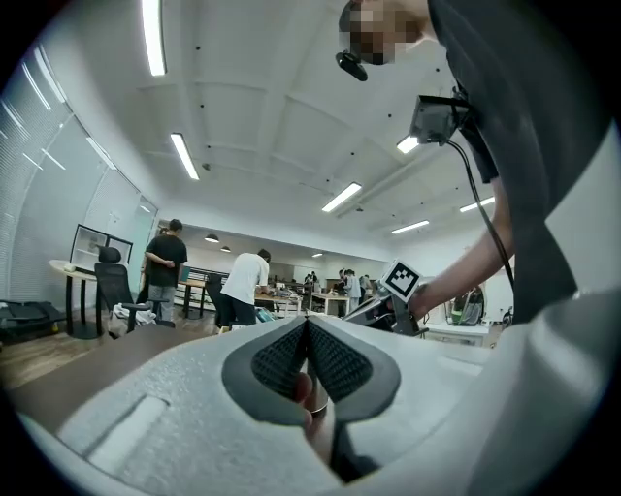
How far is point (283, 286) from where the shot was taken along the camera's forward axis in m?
3.286

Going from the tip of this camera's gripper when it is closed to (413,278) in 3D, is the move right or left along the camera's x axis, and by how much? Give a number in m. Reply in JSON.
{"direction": "right", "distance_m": 0.197}

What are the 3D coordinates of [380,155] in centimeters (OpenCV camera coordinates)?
(155.7, -191.4, 260.7)

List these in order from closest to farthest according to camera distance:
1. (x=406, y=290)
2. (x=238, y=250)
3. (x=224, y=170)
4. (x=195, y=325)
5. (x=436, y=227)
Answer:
1. (x=406, y=290)
2. (x=195, y=325)
3. (x=224, y=170)
4. (x=436, y=227)
5. (x=238, y=250)

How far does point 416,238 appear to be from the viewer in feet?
15.926

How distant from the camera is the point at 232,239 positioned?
548.8 centimetres

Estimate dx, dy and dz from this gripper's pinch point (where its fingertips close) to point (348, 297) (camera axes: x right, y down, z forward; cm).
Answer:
(123.2, 148.4, 399.9)

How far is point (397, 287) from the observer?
0.247 m

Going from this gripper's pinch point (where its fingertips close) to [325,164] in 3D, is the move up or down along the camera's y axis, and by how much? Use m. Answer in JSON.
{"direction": "up", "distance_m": 1.978}

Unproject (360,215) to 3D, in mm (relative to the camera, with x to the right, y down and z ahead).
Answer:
(1893, -1084, 4947)

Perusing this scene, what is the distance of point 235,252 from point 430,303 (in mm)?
6146

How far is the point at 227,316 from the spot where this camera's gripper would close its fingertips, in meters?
1.709

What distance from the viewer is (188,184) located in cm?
345.4

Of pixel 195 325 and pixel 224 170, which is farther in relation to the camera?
pixel 224 170

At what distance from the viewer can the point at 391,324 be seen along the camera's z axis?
0.259 meters

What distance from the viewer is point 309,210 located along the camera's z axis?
4802 millimetres

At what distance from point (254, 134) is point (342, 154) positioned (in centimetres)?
188.7

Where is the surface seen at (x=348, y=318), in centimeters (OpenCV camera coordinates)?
(9.0, 15.6, 29.1)

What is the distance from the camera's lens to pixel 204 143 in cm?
256.7

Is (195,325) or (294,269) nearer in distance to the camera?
(195,325)

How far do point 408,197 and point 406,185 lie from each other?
54.3cm

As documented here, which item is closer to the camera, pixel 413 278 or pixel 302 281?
pixel 413 278

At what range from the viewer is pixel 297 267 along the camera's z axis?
19.371ft

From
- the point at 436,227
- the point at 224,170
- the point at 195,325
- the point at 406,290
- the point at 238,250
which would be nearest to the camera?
the point at 406,290

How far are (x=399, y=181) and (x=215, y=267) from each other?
257.50 inches

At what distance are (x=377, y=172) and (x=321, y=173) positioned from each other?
138.3cm

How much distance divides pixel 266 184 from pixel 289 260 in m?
3.054
